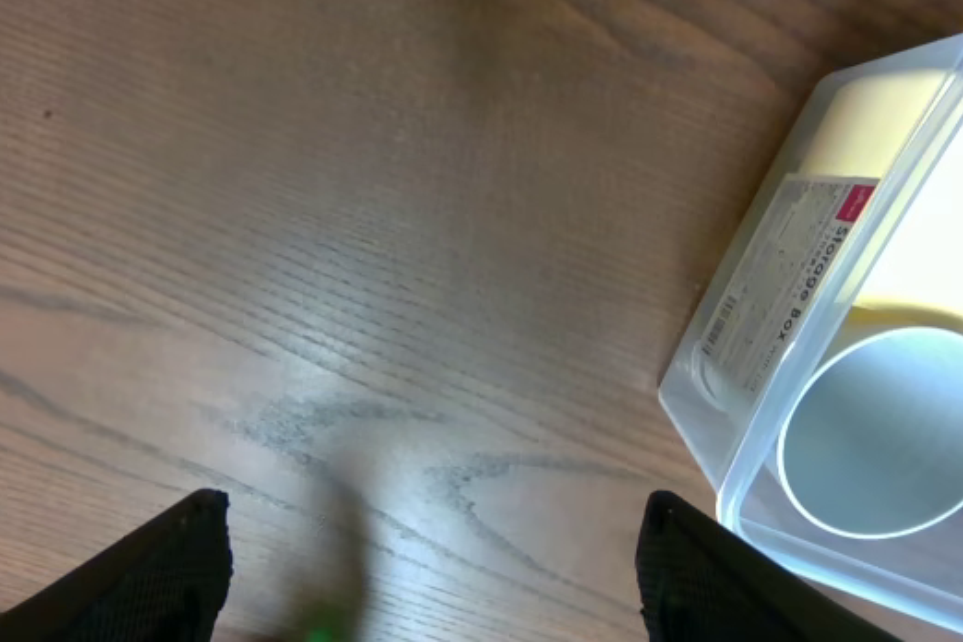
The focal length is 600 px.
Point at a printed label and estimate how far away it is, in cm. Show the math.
Location: (816, 209)
Opposite edges: (724, 375), (832, 178)
Size in the image = √((832 − 724)² + (375 − 178)²) = 225 px
Real size ≈ 7.9 cm
Distance from the camera = focal length × real size / size in the image = 600 × 7.9 / 225 = 21.1 cm
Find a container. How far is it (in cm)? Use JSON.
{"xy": [956, 570], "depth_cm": 31.3}
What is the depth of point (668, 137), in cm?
25.6
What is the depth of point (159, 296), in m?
0.28
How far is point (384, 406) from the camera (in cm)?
29.3
